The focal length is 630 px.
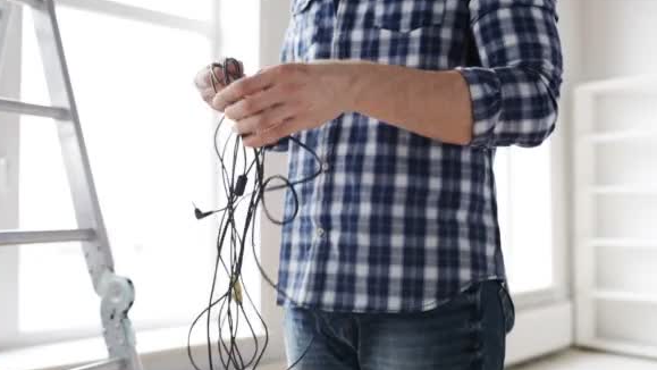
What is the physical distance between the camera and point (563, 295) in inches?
138

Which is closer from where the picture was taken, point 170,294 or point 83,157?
point 83,157

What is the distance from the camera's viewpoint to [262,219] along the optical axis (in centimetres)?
200

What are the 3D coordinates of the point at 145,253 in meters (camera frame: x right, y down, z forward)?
(-0.59, 0.22, 2.04)

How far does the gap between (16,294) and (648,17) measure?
3272mm

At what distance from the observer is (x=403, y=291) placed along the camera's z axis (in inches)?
32.3

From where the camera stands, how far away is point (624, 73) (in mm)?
3492

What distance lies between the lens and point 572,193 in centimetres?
360

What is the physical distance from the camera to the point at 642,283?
132 inches

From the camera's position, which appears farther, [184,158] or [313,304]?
[184,158]

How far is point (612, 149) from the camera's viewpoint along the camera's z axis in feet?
11.5

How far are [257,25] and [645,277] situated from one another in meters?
2.52

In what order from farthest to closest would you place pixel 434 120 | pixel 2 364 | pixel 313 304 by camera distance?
pixel 2 364
pixel 313 304
pixel 434 120

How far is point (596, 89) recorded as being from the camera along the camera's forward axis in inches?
135

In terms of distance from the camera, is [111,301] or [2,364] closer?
[111,301]

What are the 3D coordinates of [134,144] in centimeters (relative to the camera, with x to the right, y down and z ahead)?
(-62, -13, 202)

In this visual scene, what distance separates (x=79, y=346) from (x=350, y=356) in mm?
1105

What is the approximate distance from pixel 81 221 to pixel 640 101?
3.09 m

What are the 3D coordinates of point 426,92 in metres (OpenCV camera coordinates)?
(0.11, -0.10, 0.70)

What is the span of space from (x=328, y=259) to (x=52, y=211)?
1.21 metres

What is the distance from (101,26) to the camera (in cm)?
195

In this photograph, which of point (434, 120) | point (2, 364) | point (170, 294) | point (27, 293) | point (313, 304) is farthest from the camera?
point (170, 294)

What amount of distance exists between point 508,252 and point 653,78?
1.21 m
